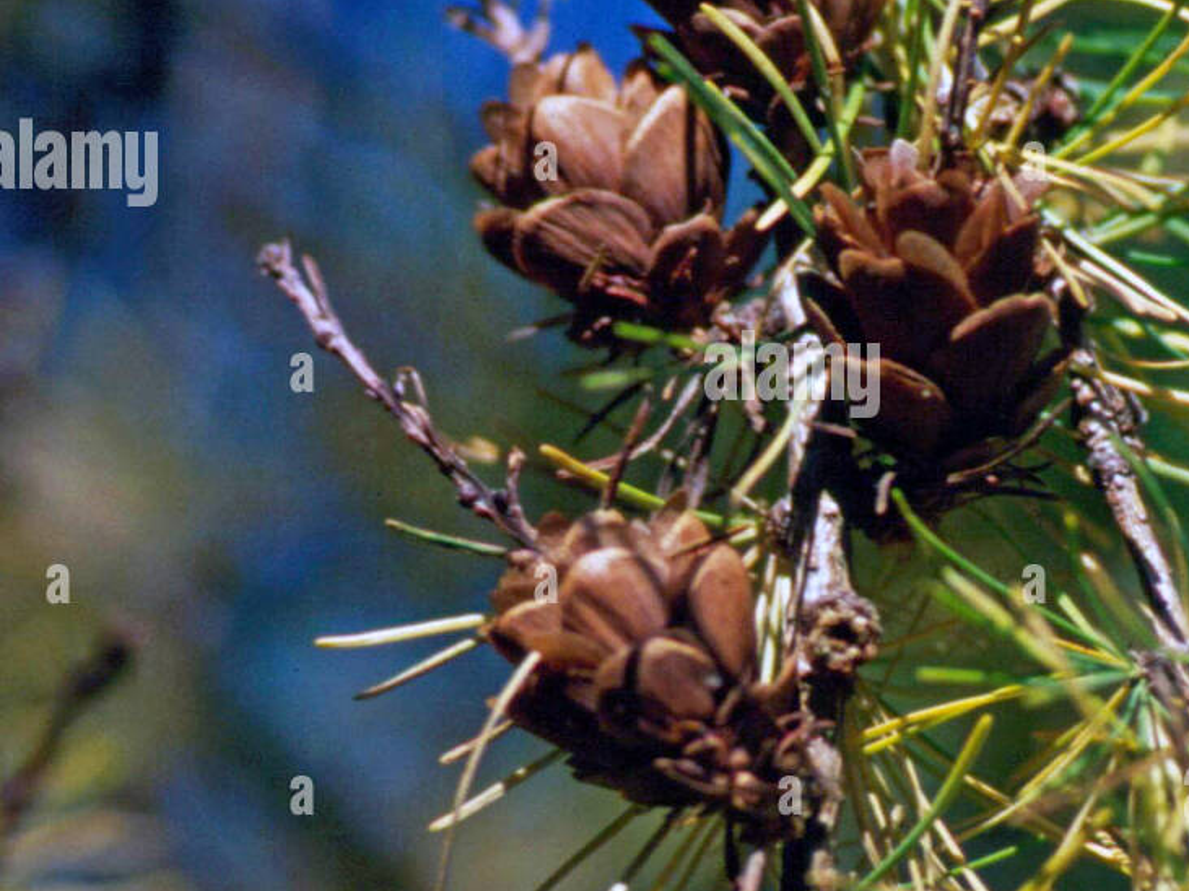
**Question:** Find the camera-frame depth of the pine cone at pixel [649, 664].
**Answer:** roughly 17.0 cm

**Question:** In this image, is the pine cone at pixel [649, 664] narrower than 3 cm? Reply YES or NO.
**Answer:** YES

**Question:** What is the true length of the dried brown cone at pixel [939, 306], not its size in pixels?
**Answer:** roughly 2.5 cm

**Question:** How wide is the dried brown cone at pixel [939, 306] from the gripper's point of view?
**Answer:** roughly 1.8 cm

